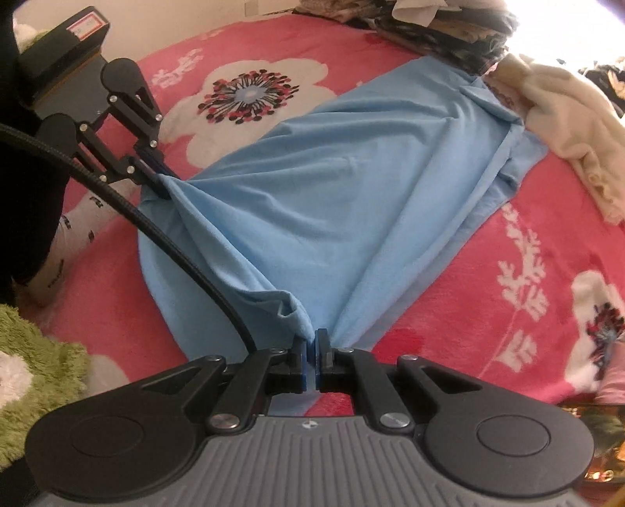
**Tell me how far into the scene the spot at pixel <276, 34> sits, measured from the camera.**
approximately 43.4 centimeters

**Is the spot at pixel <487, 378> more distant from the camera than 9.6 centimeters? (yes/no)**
yes

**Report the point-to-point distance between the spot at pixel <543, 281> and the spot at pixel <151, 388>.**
approximately 32.4 centimeters

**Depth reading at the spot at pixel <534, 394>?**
approximately 18.2 centimeters

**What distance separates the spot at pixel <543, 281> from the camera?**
approximately 23.0 centimeters

